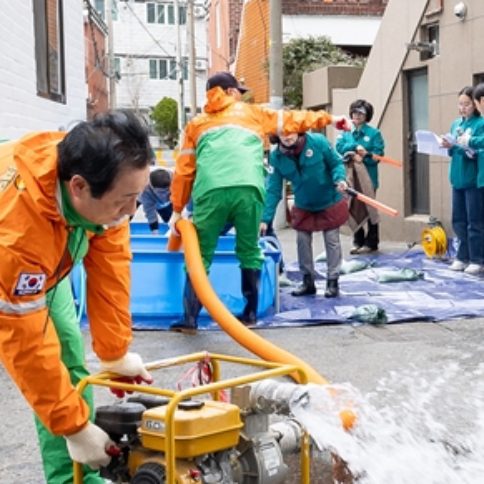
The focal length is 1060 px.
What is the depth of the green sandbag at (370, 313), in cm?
866.4
